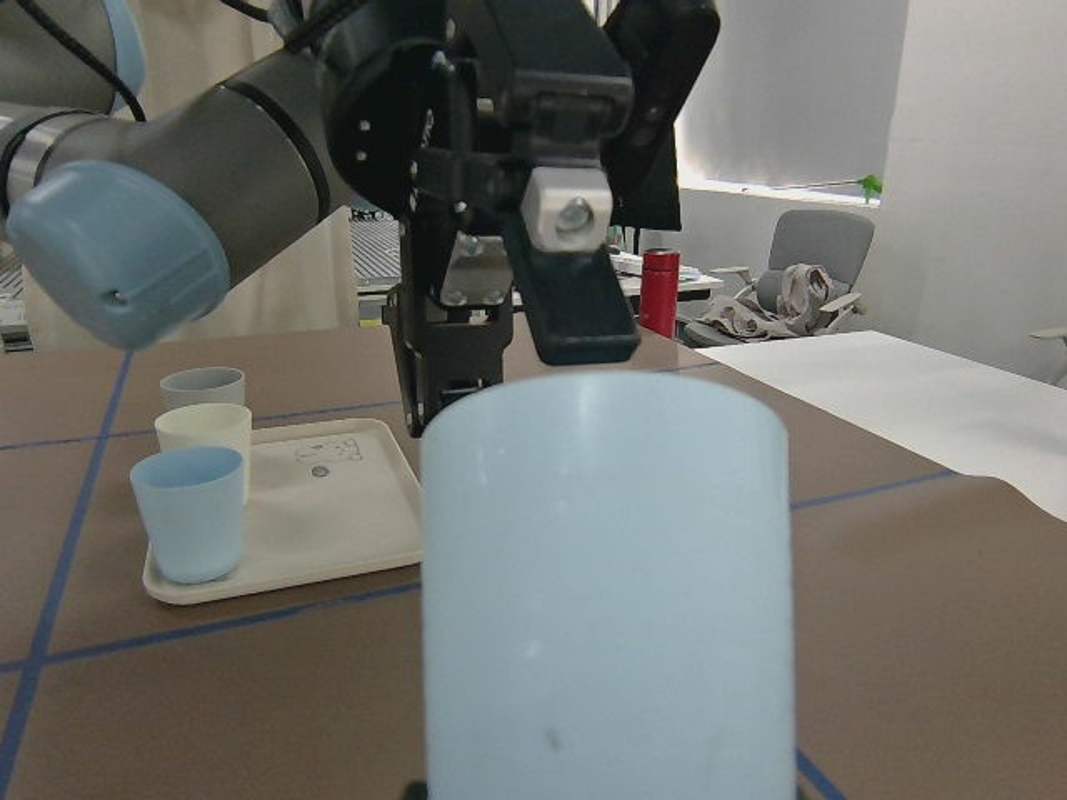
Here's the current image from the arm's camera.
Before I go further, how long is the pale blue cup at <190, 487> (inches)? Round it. My estimate is 4 inches.
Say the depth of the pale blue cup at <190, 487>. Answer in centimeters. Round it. Its depth is about 53 centimeters.
